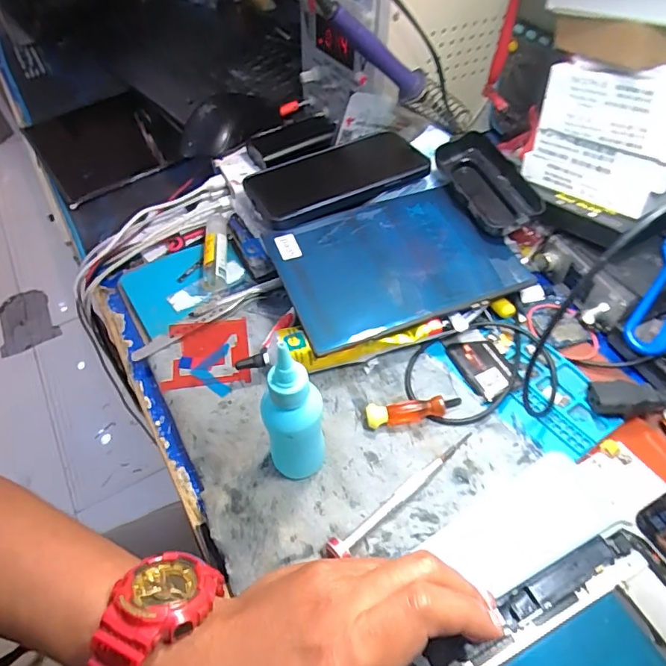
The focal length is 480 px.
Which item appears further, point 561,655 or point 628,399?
point 628,399

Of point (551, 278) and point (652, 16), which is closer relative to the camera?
point (652, 16)

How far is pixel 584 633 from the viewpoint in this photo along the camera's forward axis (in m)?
0.25

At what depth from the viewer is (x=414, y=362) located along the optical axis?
37.3 cm

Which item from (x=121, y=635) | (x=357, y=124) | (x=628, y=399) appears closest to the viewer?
(x=121, y=635)

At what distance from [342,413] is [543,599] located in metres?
0.16

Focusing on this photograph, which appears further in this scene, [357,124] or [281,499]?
[357,124]

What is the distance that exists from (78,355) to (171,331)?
4.145 ft

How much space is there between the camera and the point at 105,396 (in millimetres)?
1341

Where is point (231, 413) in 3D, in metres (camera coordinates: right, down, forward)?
(-0.074, 0.059, 0.353)

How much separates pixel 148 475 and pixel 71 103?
846mm

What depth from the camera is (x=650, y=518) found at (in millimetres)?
275

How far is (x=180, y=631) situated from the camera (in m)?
0.23

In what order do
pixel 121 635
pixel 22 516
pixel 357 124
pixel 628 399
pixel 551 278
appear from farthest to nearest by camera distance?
pixel 357 124
pixel 551 278
pixel 628 399
pixel 22 516
pixel 121 635

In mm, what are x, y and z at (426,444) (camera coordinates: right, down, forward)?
(64, 77, 332)

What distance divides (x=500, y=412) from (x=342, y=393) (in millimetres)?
113

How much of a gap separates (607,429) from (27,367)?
5.343 feet

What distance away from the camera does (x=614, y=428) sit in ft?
1.08

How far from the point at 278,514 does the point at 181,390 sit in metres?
0.12

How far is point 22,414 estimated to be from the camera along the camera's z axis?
4.828ft

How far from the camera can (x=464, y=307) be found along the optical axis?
0.37 m

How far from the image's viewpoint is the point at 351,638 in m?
0.20

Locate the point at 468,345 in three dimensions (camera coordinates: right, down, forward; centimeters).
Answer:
(10.5, 1.0, 37.5)
